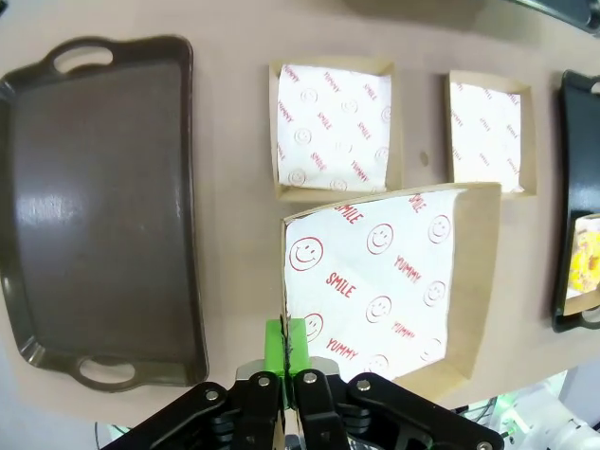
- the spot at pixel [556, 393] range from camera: 595 millimeters
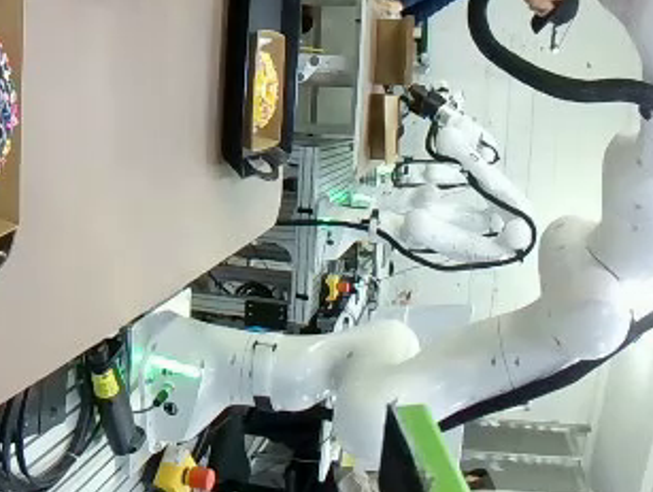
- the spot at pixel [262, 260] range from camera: 2625 millimeters
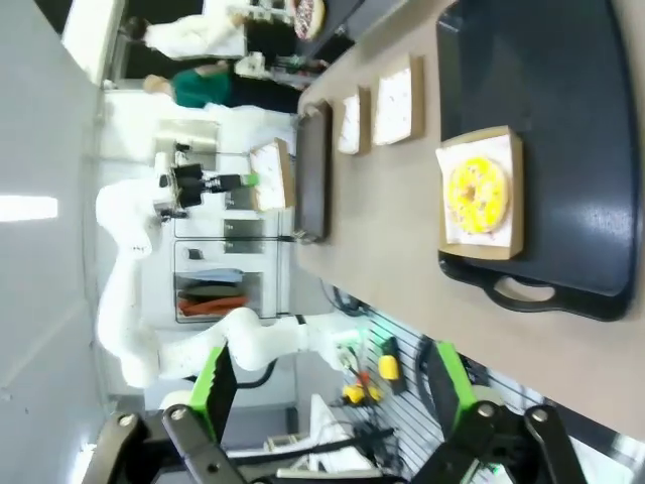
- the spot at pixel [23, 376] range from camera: 1794 millimeters
